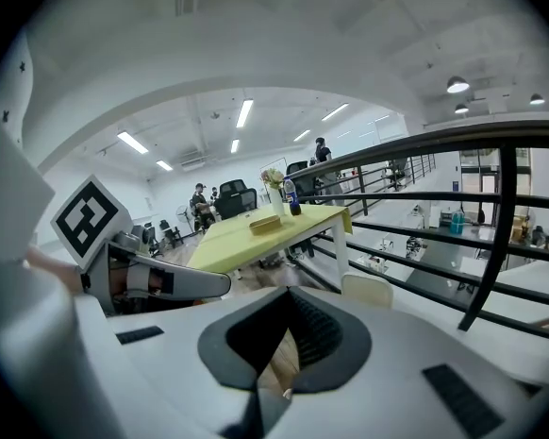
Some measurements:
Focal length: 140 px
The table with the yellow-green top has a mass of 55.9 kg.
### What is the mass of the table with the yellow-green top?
55.9 kg

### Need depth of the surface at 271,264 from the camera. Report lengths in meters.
1.84 metres

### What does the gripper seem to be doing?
Unclear, perhaps approaching a table

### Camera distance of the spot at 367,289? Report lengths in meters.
0.38 metres

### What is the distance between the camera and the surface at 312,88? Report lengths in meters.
1.52 metres

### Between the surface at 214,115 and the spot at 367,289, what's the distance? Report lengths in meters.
3.84 metres

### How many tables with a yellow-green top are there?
One

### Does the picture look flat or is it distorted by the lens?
It has strong wide-angle distortion, with curved lines and dark corners.

